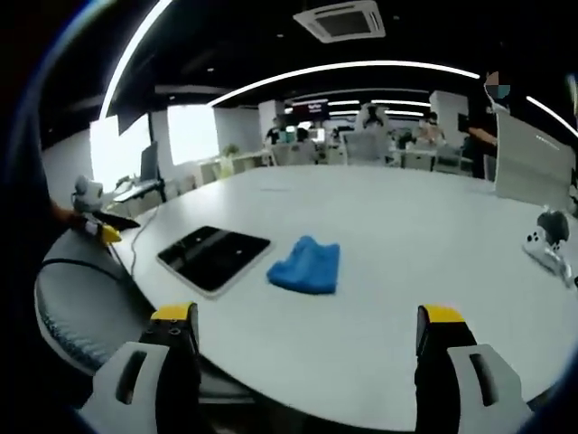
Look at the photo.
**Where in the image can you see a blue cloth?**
(306,265)

